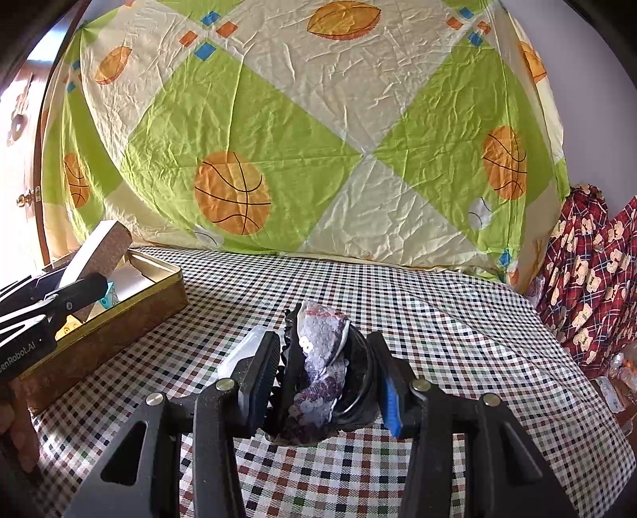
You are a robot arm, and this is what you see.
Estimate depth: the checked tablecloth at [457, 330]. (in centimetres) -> 28.8
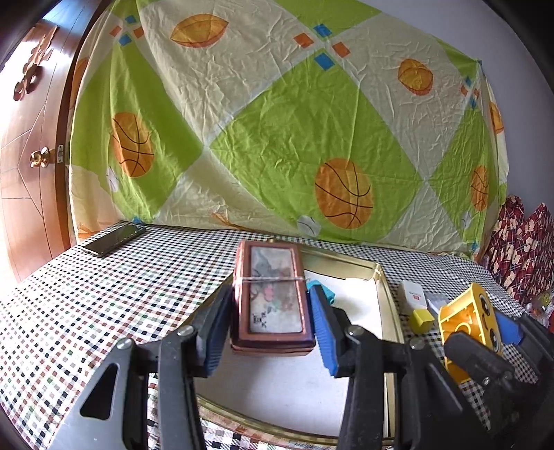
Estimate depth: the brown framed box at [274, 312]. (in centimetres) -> 10.3
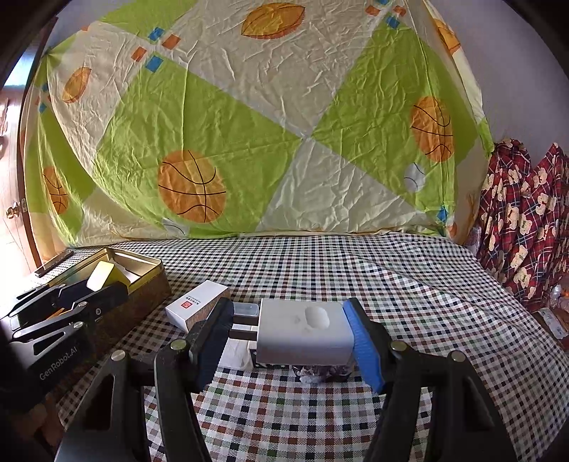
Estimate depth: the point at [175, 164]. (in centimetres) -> 38.6
